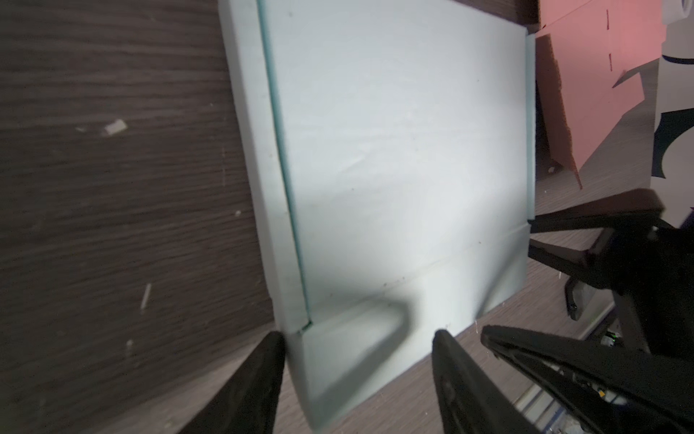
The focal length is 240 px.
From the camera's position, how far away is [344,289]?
83 millimetres

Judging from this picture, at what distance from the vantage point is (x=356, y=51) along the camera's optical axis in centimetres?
7.9

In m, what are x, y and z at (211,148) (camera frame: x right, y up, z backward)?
(-0.058, 0.022, -0.098)

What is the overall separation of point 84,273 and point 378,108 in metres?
0.11

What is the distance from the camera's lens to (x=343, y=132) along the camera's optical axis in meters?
0.08

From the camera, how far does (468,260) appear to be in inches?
4.73

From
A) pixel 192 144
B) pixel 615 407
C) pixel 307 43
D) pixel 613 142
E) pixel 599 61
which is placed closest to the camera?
pixel 307 43

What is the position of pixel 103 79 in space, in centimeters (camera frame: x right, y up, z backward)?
(-8.4, 4.0, -8.1)

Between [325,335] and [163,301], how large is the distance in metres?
0.07

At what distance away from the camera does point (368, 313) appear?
0.09 m

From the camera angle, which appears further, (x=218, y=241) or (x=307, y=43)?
(x=218, y=241)

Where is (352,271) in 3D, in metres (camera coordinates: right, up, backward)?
(-0.001, -0.021, -0.084)

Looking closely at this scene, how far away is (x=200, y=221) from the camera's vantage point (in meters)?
0.10

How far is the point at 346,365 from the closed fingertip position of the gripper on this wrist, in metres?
0.007

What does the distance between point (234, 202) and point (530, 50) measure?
0.17 m

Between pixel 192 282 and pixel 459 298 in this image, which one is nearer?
pixel 192 282

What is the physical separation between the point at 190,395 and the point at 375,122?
127 millimetres

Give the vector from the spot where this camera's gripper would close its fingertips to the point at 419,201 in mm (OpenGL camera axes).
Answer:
(26, 53, -4)

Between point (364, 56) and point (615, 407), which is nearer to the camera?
point (364, 56)

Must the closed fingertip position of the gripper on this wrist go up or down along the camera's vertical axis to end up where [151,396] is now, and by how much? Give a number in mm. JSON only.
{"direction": "down", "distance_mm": 18}

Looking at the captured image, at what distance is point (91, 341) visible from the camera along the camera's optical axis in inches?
3.33

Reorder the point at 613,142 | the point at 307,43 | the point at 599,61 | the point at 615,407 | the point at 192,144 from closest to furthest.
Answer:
the point at 307,43, the point at 192,144, the point at 615,407, the point at 599,61, the point at 613,142

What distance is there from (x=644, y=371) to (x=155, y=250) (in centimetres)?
19.3

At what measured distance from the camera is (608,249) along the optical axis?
0.489 ft

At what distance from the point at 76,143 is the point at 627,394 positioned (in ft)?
0.74

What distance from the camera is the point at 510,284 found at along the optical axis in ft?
0.47

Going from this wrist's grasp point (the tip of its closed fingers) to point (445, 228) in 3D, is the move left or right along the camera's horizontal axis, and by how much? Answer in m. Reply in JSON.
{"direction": "right", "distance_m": 0.041}
